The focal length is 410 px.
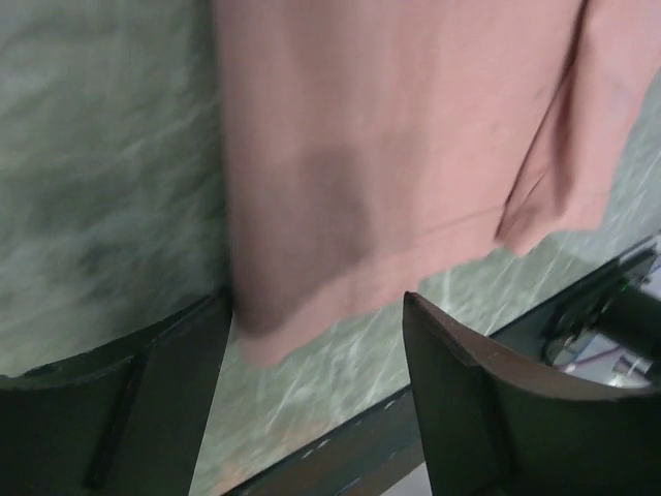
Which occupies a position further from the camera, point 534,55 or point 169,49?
point 534,55

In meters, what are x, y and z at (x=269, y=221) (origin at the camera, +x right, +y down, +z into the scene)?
(-0.021, -0.010, 0.140)

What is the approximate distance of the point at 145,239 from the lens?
124 mm

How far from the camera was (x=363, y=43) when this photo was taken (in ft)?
0.44

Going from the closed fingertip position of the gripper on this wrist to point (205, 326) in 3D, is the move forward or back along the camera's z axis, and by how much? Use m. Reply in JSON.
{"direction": "back", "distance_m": 0.026}

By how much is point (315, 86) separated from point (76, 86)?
6.8cm

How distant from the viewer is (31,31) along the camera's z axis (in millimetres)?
87

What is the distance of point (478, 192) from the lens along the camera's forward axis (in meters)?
0.21

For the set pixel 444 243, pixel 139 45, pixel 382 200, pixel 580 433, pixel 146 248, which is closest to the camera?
pixel 580 433

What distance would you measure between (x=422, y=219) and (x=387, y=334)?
72mm

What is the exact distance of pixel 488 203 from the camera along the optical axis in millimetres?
222

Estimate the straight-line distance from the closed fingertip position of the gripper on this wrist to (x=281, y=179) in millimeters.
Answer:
45

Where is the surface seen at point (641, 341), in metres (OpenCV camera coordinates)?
(0.298, 0.086, 0.380)

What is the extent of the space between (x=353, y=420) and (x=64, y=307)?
0.614 ft

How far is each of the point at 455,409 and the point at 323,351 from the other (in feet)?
0.40

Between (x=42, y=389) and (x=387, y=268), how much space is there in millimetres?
146

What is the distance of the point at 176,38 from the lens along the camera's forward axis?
0.338 ft

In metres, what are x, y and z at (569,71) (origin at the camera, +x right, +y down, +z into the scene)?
(0.124, -0.092, 0.207)

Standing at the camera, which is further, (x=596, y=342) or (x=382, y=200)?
(x=596, y=342)

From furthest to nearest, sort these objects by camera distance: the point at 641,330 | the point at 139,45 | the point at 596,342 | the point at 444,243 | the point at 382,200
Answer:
1. the point at 596,342
2. the point at 641,330
3. the point at 444,243
4. the point at 382,200
5. the point at 139,45

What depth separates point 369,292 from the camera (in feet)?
0.60

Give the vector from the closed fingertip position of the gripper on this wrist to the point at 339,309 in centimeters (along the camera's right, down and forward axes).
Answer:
(1.0, 0.9, 3.1)

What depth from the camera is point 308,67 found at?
0.13m

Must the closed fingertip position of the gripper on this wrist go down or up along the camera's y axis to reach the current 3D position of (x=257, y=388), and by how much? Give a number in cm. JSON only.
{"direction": "down", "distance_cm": 4.6}

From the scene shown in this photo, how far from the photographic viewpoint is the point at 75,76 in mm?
95

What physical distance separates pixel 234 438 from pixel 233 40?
17.3 centimetres

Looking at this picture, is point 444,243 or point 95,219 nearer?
point 95,219
